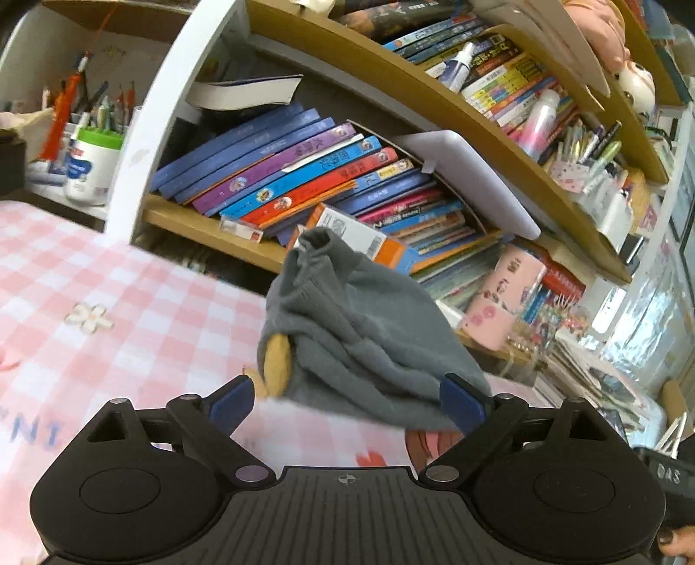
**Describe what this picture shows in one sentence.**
A black gripper with blue pads faces a crumpled grey cloth on a table, with shelves full of books and stationery behind it.

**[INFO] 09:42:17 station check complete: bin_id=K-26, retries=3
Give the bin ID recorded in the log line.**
K-26

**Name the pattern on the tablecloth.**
Pink and white checks

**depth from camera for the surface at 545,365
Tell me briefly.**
Its depth is about 53.8 cm.

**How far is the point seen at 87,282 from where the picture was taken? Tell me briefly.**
It's about 20.8 cm away.

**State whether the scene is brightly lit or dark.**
Brightly lit

